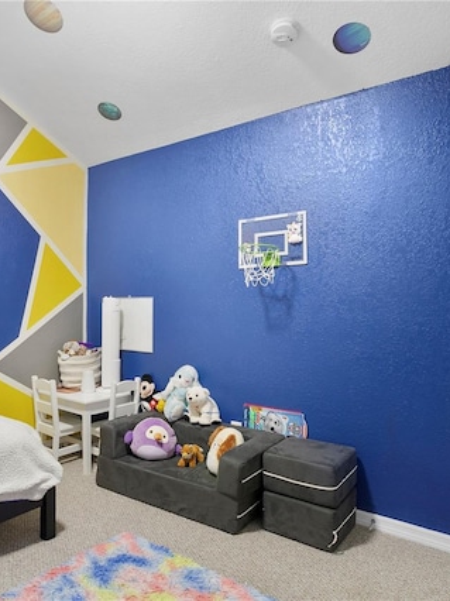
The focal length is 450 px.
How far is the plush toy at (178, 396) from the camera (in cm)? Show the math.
Endpoints: (191, 365), (167, 420)
Real size ≈ 42.0 cm
Size in the image = sqrt((191 - 167)^2 + (420 - 365)^2) = 60 px
Depth = focal length * real size / size in the image = 450 * 42.0 / 60 = 315.0 cm
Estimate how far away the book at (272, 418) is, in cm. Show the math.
Endpoints: (243, 416), (307, 426)
Real size ≈ 40.5 cm
Size in the image = sqrt((307 - 243)^2 + (426 - 416)^2) = 65 px
Depth = focal length * real size / size in the image = 450 * 40.5 / 65 = 280.4 cm
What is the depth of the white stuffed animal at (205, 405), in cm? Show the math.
Endpoints: (201, 385), (201, 425)
Real size ≈ 26.7 cm
Size in the image = 425 - 385 = 40 px
Depth = focal length * real size / size in the image = 450 * 26.7 / 40 = 300.4 cm
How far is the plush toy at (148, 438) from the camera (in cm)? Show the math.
Endpoints: (123, 438), (177, 438)
Real size ≈ 34.3 cm
Size in the image = 177 - 123 = 54 px
Depth = focal length * real size / size in the image = 450 * 34.3 / 54 = 285.8 cm
